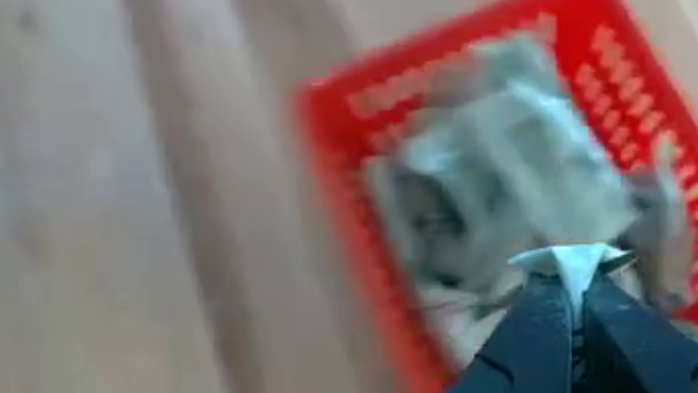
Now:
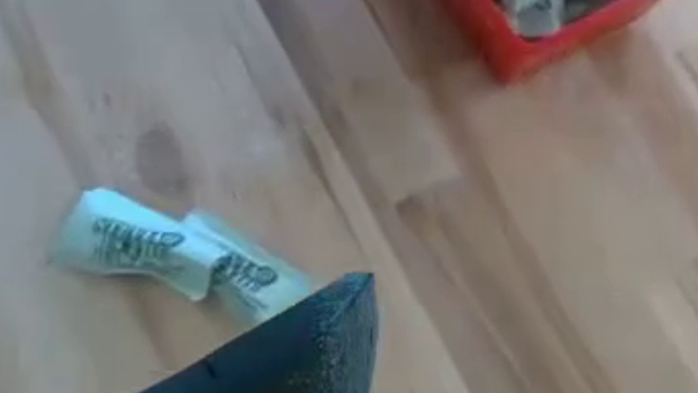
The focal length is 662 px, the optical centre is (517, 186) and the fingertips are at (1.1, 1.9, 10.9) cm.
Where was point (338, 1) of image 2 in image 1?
[310, 346]
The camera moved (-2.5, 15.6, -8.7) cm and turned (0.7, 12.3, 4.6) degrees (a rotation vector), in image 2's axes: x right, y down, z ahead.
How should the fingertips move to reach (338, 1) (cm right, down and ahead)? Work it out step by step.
Match in image 1: (310, 346)
Lens distortion: small
Corrected for the turn = (310, 346) rotated by (-0.7, -12.3, -4.6) degrees = (155, 394)
Shift in y = 394 - 1 = 393 px
Pixels from centre = 394 - 186 = 208 px
Depth = (focal length × move down - pixels from centre × move ahead) / shift = (662 × 15.6 - 208 × (-8.7)) / 393 = (10327.2 - (-1809.6)) / 393 = 12136.8 / 393 = 30.9 cm
Right of the camera = (x - centre x) × depth / focal length = (338 - 517) × 30.9 / 662 = -8.4 cm
Down from the camera = (y - centre y) × depth / focal length = (1 - 186) × 30.9 / 662 = -8.6 cm
From the fingertips = (right, down, depth) - fingertips = (-8.4, -8.6, 30.9) - (1.1, 1.9, 10.9) = (-9.5, -10.5, 20.0) cm
Would the fingertips close on that exact spot? no
